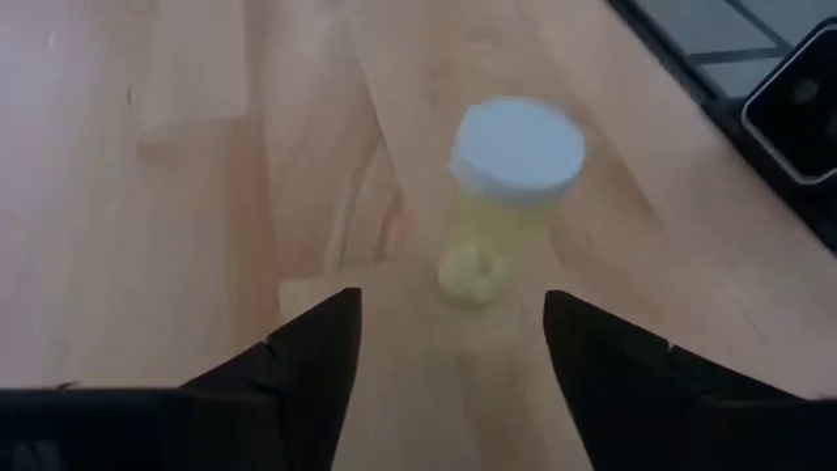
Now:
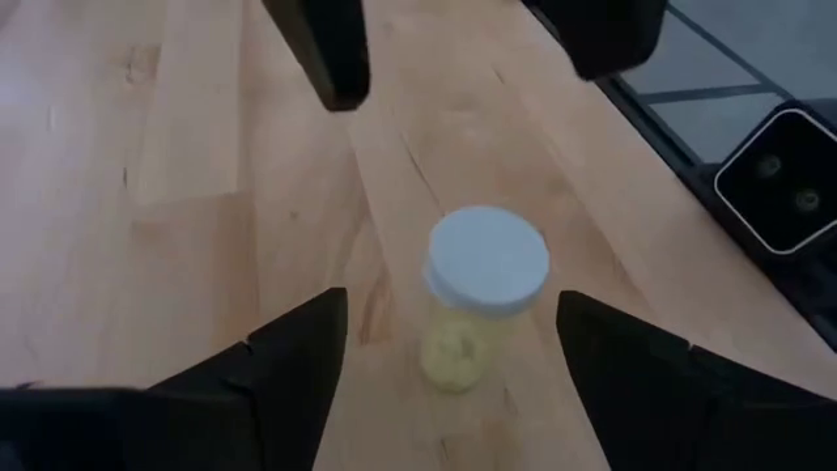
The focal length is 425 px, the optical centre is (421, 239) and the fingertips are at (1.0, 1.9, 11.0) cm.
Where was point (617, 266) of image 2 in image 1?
[641, 200]
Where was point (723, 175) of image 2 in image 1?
[753, 104]
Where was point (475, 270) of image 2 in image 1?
[507, 156]
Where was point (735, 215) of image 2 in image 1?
[763, 147]
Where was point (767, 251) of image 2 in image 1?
[794, 183]
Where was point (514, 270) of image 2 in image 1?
[546, 155]
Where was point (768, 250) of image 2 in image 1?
[795, 182]
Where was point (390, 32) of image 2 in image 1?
out of view
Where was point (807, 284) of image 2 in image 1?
[831, 214]
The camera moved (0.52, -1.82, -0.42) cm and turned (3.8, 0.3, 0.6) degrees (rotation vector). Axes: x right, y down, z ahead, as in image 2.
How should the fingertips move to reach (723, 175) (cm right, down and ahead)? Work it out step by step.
Same point in image 1: (753, 104)
Lens distortion: small
Corrected for the turn = (753, 104) rotated by (-3.8, -0.3, -0.6) degrees = (742, 132)
Shift in y = 132 − 175 = -43 px
Pixels from centre = 132 − 239 = -107 px
Depth = (focal length × move down − pixels from centre × move ahead) / shift = (425 × (-1.82) − (-107) × (-0.42)) / (-43) = (-773.5 − 44.94) / (-43) = -818.44 / (-43) = 19.0 cm
Right of the camera ≈ 13.7 cm
Down from the camera ≈ -2.9 cm
Offset = (right, down, depth) − fingertips = (13.7, -2.9, 19.0) − (1.0, 1.9, 11.0) = (12.7, -4.8, 8.0) cm
Between the fingers? no
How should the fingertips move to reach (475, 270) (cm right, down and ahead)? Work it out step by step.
Same point in image 1: (507, 156)
Lens distortion: small
Corrected for the turn = (507, 156) rotated by (-3.8, -0.3, -0.6) degrees = (503, 184)
Shift in y = 184 − 270 = -86 px
Pixels from centre = 184 − 239 = -55 px
Depth = (focal length × move down − pixels from centre × move ahead) / shift = (425 × (-1.82) − (-55) × (-0.42)) / (-86) = (-773.5 − 23.1) / (-86) = -796.6 / (-86) = 9.3 cm
Right of the camera = (x − centre x) × depth / focal length = (475 − 421) × 9.3 / 425 = 1.2 cm
Down from the camera = (y − centre y) × depth / focal length = (270 − 239) × 9.3 / 425 = 0.7 cm
Offset = (right, down, depth) − fingertips = (1.2, 0.7, 9.3) − (1.0, 1.9, 11.0) = (0.2, -1.2, -1.7) cm
Between the fingers? maybe
